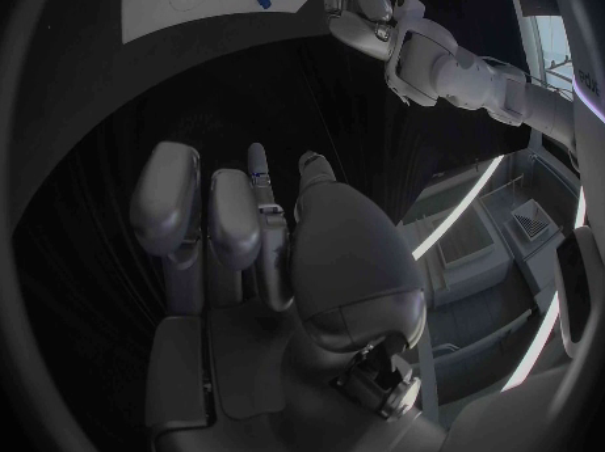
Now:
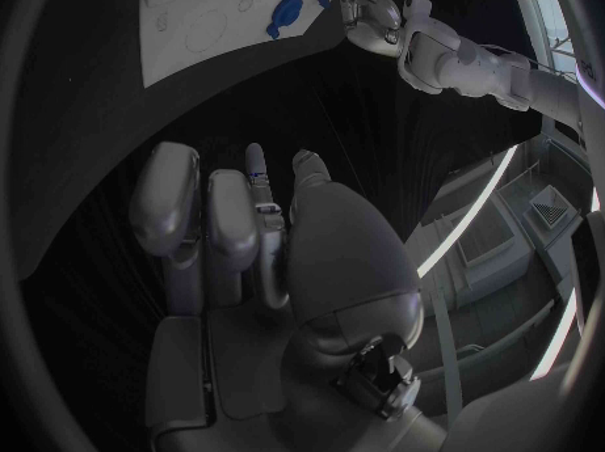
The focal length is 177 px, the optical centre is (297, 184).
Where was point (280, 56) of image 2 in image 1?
[270, 33]
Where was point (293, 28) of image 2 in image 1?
[286, 1]
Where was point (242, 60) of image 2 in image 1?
[229, 30]
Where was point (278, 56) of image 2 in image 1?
[269, 33]
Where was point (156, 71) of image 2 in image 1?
[136, 26]
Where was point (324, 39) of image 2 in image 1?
[318, 23]
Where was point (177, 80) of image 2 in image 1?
[159, 41]
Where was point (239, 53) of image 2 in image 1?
[227, 20]
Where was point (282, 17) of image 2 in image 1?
out of view
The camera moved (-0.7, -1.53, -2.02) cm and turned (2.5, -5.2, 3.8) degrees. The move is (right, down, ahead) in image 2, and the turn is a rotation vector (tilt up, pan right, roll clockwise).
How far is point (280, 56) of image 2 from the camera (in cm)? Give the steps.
In image 1: (270, 33)
Lens distortion: too large to triangulate
Depth by eye ≈ 44.8 cm
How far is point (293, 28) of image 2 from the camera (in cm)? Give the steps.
In image 1: (286, 1)
Lens distortion: too large to triangulate
Depth by eye ≈ 34.2 cm
